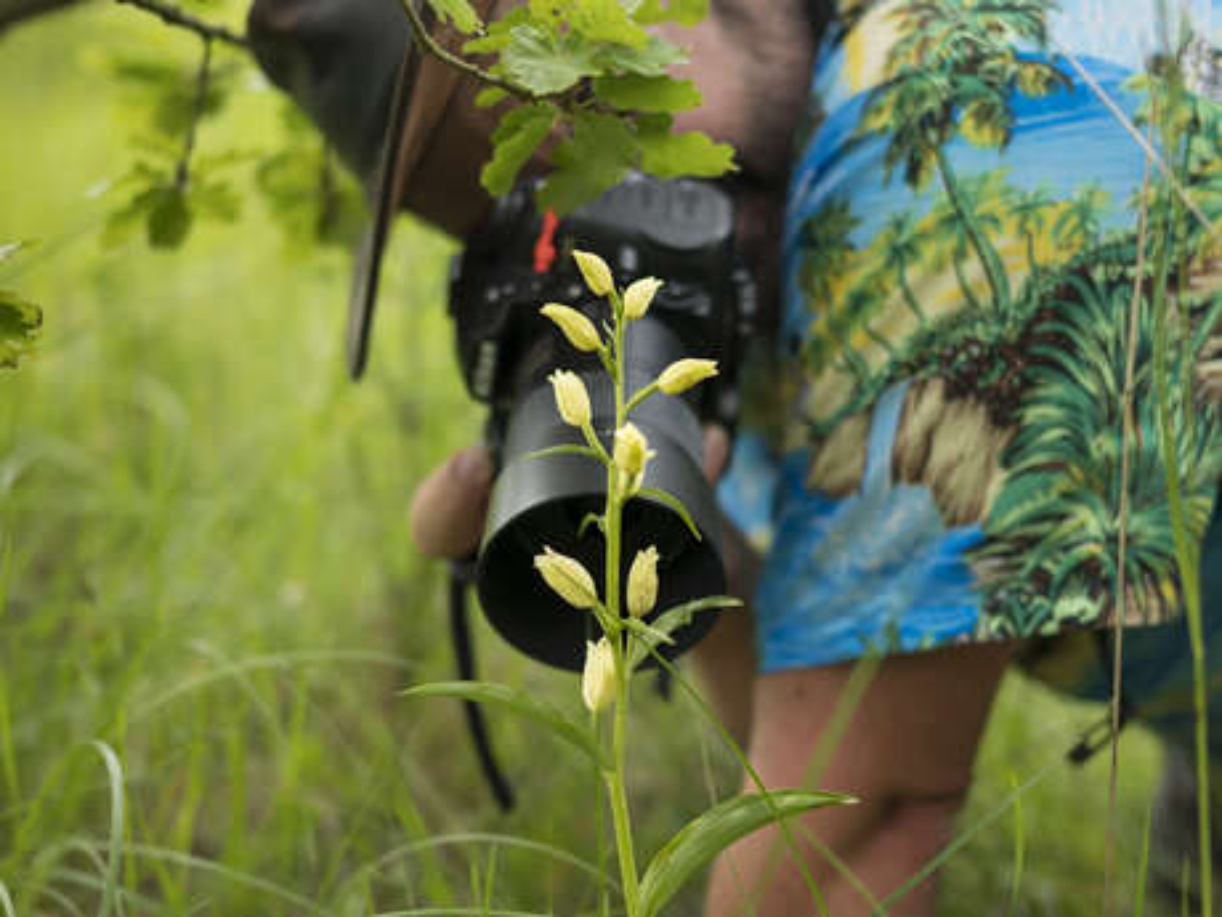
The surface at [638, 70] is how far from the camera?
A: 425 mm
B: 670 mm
B
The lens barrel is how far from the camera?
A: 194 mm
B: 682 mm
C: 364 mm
B
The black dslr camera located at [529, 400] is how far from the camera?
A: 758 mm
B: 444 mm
A
